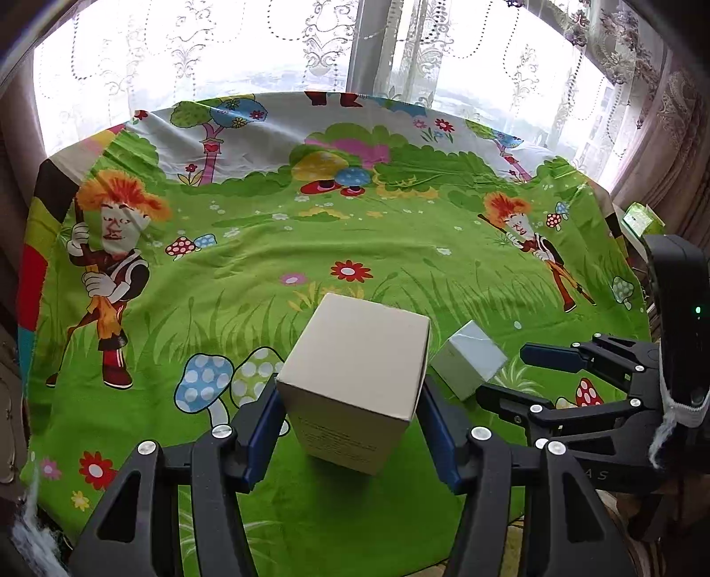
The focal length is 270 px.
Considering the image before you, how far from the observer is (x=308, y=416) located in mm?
106

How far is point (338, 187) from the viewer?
0.380 m

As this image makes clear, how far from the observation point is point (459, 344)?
185 mm

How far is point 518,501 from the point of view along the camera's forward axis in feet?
0.473

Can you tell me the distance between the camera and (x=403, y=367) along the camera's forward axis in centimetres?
9.9

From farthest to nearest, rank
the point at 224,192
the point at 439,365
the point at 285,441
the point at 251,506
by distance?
the point at 224,192 > the point at 439,365 > the point at 285,441 > the point at 251,506

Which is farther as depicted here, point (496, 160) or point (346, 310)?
point (496, 160)

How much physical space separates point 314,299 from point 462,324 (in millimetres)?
143

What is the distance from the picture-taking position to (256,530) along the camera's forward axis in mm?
120

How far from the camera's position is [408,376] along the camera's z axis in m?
0.097

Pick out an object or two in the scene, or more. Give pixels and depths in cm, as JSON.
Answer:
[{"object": "tall beige cardboard box", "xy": [355, 382], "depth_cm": 9.4}]

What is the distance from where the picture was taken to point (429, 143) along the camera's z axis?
438 millimetres

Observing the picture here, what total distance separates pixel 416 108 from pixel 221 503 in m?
0.619

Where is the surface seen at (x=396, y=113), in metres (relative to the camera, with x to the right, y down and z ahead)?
(0.089, -0.370, 0.425)

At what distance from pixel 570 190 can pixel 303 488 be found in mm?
625

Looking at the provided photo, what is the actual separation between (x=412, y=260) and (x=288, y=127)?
310 mm

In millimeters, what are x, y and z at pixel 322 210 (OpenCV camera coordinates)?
(-37, -127, 344)

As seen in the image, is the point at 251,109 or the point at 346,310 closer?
the point at 346,310
